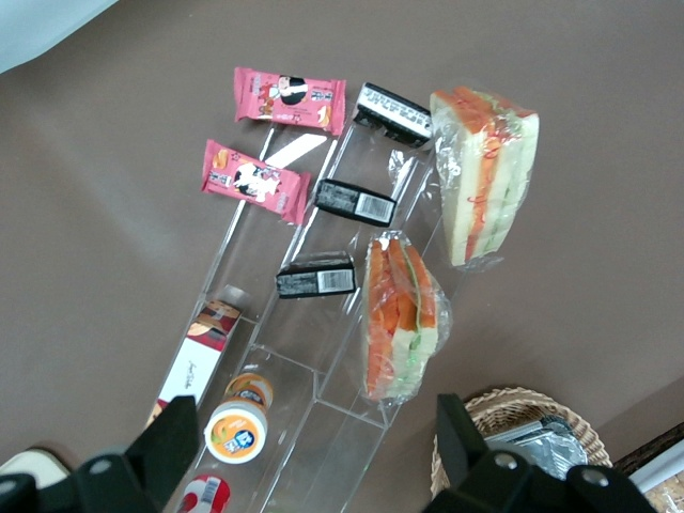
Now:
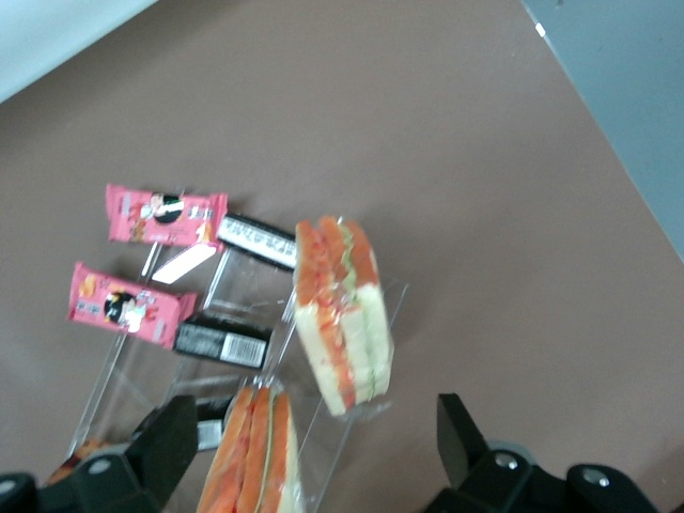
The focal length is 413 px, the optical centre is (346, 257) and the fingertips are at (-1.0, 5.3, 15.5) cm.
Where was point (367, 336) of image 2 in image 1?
[513, 172]
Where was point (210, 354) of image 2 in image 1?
[346, 208]
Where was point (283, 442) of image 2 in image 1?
[423, 273]
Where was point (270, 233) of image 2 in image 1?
[403, 104]
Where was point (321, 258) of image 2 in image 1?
[470, 109]
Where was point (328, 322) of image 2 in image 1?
[494, 148]
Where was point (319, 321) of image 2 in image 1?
[486, 147]
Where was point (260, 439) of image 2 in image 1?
[403, 270]
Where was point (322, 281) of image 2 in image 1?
[484, 119]
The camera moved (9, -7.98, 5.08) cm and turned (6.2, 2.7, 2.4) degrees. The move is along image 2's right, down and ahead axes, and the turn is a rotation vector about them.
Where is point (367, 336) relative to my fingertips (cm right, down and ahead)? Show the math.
In image 1: (513, 172)
Lens distortion: small
Corrected for the turn = (513, 172) rotated by (-6.2, -2.7, -2.4) degrees = (486, 213)
Shift in y = 213 - 336 = -123 px
Pixels from centre = 213 - 257 = -44 px
Depth = (focal length * move down - pixels from centre * move ahead) / shift = (413 * (-7.98) - (-44) * 5.08) / (-123) = (-3295.74 - (-223.52)) / (-123) = -3072.22 / (-123) = 25.0 cm
Right of the camera = (x - centre x) * depth / focal length = (367 - 346) * 25.0 / 413 = 1.3 cm
Down from the camera = (y - centre y) * depth / focal length = (336 - 257) * 25.0 / 413 = 4.8 cm
Offset = (right, down, depth) - fingertips = (1.3, 4.8, 25.0) - (-1.0, 5.3, 15.5) = (2.3, -0.5, 9.5) cm
Would the fingertips close on that exact spot? no
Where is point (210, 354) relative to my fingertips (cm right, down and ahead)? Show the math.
In image 1: (346, 208)
Lens distortion: small
Corrected for the turn = (346, 208) rotated by (-6.2, -2.7, -2.4) degrees = (325, 253)
Shift in x = 325 - 210 = 115 px
Pixels from centre = 325 - 346 = -21 px
Depth = (focal length * move right - pixels from centre * move ahead) / shift = (413 * 9 - (-21) * 5.08) / 115 = (3717 - (-106.68)) / 115 = 3823.68 / 115 = 33.2 cm
Right of the camera ~ -11.1 cm
Down from the camera ~ 7.9 cm
Offset = (right, down, depth) - fingertips = (-11.1, 7.9, 33.2) - (-1.0, 5.3, 15.5) = (-10.1, 2.6, 17.7) cm
Would the fingertips close on that exact spot? no
